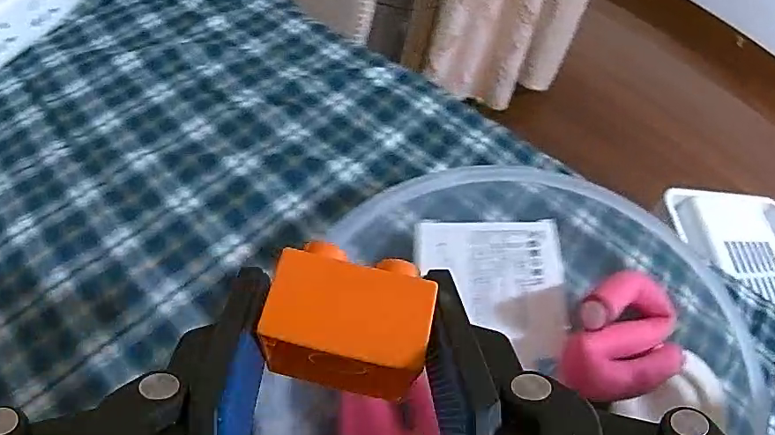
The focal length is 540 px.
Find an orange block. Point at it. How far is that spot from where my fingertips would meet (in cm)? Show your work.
Where the fingertips would meet: pixel (340, 282), depth ≈ 13.1 cm
Orange block: pixel (348, 333), depth ≈ 9.5 cm
Forward = object depth - fingertip depth = 9.5 - 13.1 = -3.6 cm
Right of the fingertips ≈ 0.2 cm
Down from the fingertips ≈ 0.1 cm
Distance = √(forward² + right² + down²) = √((-3.6)² + 0.2² + 0.1²) = 3.6 cm
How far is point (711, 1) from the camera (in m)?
1.965
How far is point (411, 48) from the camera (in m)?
0.678
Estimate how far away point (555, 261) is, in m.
0.215
